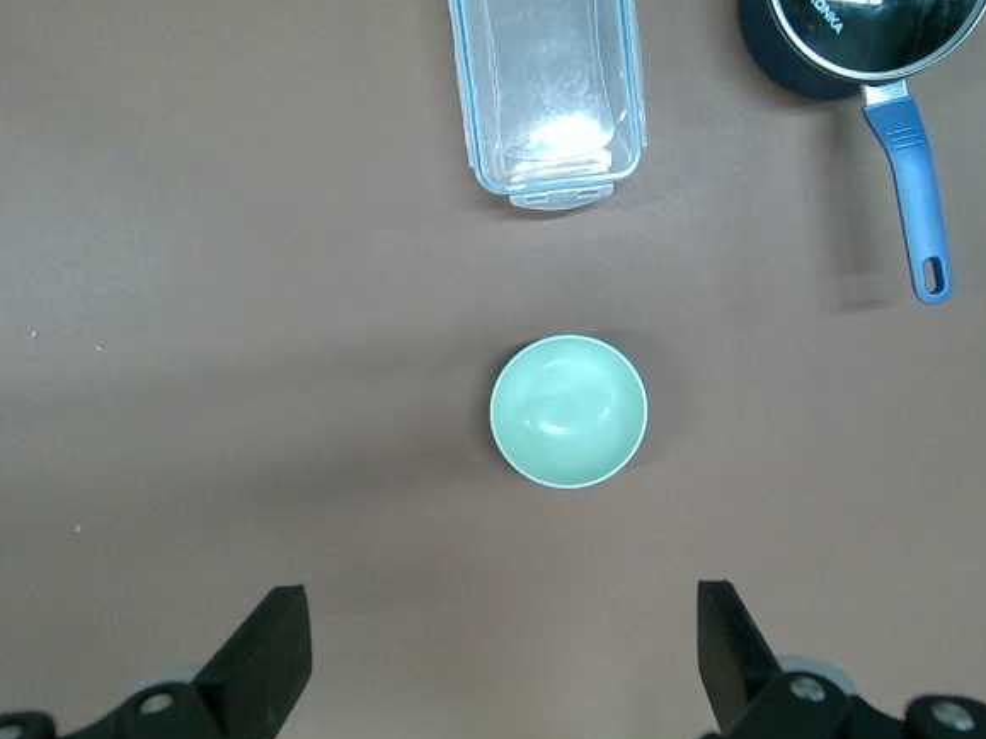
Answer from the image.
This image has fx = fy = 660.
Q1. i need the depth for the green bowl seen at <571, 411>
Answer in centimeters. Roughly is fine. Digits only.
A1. 61

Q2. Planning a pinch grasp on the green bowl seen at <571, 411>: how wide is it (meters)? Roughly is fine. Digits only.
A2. 0.14

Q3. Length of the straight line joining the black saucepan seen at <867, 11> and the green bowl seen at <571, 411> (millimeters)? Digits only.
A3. 391

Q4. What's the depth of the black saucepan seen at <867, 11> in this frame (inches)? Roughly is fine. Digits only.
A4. 19

